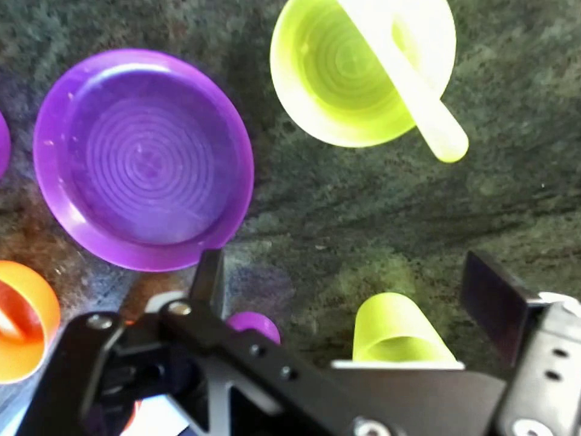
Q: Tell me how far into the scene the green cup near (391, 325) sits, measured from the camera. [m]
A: About 0.340 m from the camera.
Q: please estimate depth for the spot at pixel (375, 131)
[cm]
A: Looks like 32.3 cm.
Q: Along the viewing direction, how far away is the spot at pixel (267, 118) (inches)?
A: Around 14.2 in.
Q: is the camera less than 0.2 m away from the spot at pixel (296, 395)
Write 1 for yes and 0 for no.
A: 1
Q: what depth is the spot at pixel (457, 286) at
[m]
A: Close to 0.399 m.
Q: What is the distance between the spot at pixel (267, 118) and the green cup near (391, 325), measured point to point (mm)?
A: That's roughly 189 mm.
